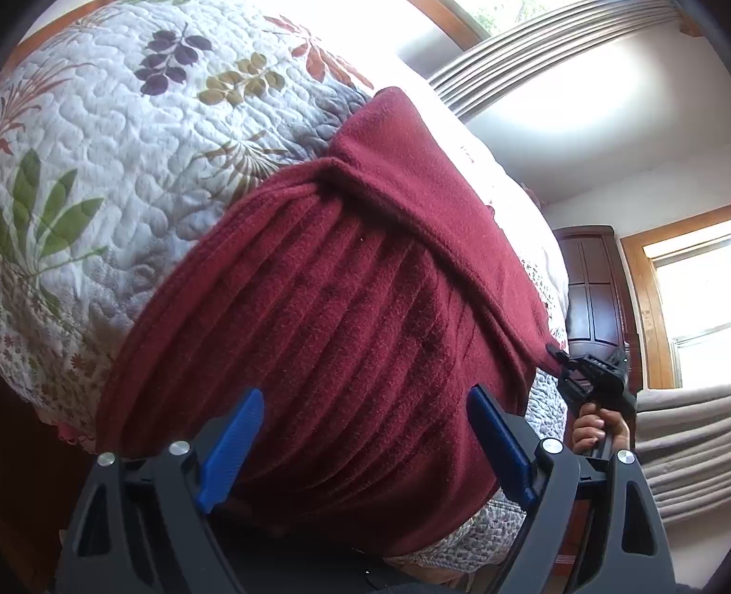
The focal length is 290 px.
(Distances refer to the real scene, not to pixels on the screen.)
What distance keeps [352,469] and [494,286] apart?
0.723 ft

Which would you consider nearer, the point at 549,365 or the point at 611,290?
the point at 549,365

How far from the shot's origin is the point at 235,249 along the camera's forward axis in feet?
0.523

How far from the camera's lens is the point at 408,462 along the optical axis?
20.6 cm

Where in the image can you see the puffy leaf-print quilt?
[106, 142]

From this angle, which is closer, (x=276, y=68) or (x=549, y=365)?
(x=276, y=68)

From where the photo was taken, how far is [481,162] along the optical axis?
1.016 m

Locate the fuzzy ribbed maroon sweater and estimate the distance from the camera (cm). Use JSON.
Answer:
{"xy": [346, 317], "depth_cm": 18.7}

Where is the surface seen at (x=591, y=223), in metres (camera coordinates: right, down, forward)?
(1.498, -0.503, 1.457)

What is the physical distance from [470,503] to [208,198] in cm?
41.6

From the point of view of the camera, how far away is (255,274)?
166mm

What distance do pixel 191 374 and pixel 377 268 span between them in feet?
0.472

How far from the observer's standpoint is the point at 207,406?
0.488 feet

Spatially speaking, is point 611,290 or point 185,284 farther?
point 611,290

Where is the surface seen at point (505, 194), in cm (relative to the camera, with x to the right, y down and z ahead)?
(58.6, -43.5, 106.8)

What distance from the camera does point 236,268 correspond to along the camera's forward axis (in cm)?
16.1

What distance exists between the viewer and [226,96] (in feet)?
0.573

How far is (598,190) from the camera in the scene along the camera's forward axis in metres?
1.536

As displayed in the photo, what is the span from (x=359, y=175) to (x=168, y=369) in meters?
0.187
